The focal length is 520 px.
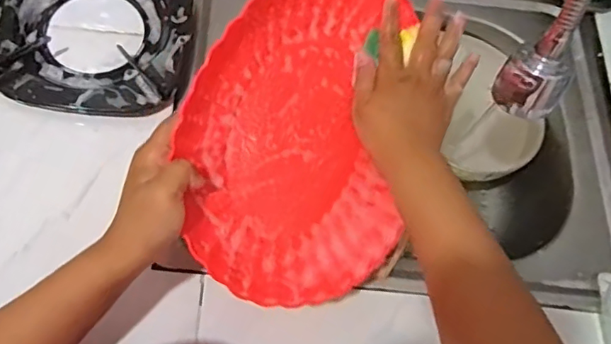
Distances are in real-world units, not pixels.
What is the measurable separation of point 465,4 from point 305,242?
1.293 feet

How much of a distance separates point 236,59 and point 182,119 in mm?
72

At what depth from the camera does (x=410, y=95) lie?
46.2 cm

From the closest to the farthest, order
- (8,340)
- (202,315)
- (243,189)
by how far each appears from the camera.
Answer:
(8,340), (243,189), (202,315)

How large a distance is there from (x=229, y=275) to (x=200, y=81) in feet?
0.49

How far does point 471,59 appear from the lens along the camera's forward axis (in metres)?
0.49

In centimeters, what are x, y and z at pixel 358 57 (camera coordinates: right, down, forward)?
(4.7, -10.6, 49.4)

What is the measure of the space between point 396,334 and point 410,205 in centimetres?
15.8

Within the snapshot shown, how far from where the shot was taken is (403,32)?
0.48 meters

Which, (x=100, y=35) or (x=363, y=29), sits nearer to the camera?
(x=363, y=29)

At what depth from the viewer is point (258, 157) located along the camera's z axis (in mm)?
445

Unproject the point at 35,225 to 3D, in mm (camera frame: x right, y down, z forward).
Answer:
(-265, 52, 483)

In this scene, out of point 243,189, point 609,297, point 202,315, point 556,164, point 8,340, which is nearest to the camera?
point 8,340

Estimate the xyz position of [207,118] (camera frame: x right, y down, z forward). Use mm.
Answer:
(-79, -43, 414)

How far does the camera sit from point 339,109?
48.4cm

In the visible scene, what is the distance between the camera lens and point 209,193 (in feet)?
1.38

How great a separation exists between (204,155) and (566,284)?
40.1 cm

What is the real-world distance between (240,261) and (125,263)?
3.74 inches

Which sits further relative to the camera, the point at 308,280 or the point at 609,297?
the point at 609,297

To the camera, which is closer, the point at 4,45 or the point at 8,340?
the point at 8,340

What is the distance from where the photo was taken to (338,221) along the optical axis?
0.48 metres

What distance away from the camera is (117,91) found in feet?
1.75

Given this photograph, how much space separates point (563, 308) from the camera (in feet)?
1.81
